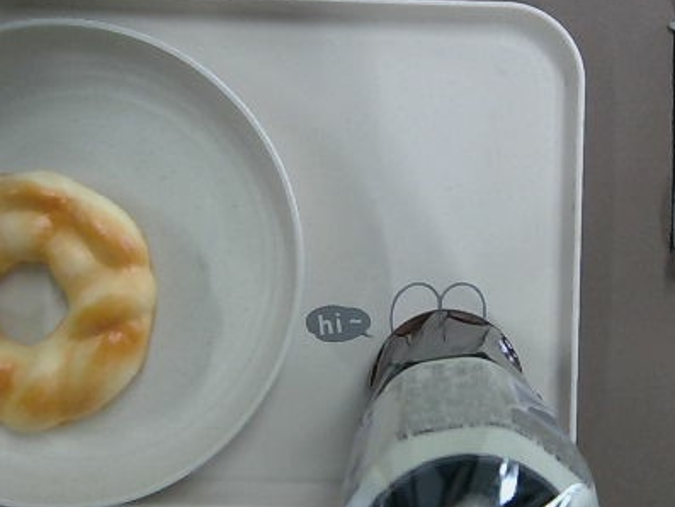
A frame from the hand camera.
Operator: Find the depth of the tray at pixel (425, 126). Answer in a sentence.
Robot: I'd say 342mm.
Operator: Where in the image can you see a plate?
Robot: (203, 126)
Operator: How much distance separates the camera from pixel (561, 116)? Tell me briefly.
Robot: 337mm, roughly.
